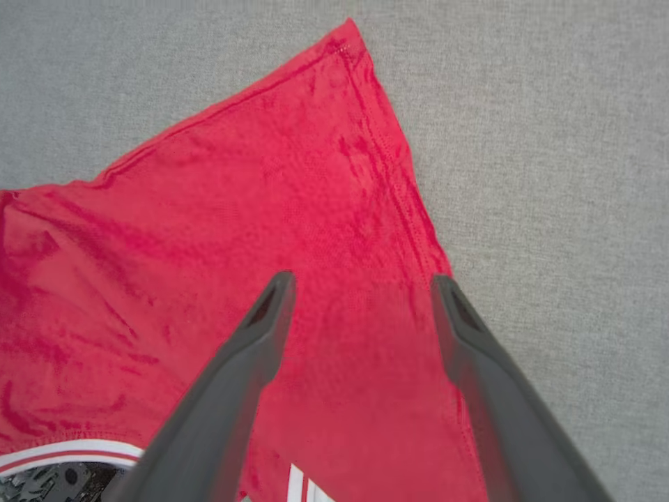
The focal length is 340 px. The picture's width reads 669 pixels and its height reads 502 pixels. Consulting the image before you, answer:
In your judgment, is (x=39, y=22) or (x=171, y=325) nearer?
(x=171, y=325)

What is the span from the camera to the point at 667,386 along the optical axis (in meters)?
0.171

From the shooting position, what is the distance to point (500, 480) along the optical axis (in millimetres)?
59

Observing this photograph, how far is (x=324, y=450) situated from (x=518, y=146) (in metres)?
0.207

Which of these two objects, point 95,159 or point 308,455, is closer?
point 308,455

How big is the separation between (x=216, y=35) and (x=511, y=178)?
21.5 cm

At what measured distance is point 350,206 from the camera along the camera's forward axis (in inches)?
8.13

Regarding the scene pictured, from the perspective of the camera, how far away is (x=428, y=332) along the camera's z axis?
0.627ft

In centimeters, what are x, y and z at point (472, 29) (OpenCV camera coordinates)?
(8.4, -13.5, 20.1)

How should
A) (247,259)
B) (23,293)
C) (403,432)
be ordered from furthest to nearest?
(23,293)
(247,259)
(403,432)

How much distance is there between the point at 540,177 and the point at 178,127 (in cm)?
22.6

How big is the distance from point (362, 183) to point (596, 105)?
0.458 ft

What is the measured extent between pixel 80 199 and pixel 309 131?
0.164 metres

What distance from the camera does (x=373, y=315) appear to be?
0.661 feet

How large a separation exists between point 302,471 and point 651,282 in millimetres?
225

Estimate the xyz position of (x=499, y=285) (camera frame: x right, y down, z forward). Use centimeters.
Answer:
(9.3, 2.0, 18.8)

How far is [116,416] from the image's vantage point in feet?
0.763

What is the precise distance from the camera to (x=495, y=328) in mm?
188

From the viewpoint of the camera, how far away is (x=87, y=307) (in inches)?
9.13

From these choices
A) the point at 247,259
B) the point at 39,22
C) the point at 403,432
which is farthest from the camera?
the point at 39,22

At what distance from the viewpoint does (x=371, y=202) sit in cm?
20.3

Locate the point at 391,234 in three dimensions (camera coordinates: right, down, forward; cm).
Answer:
(3.4, -0.9, 20.0)

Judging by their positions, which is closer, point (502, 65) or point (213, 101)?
point (502, 65)
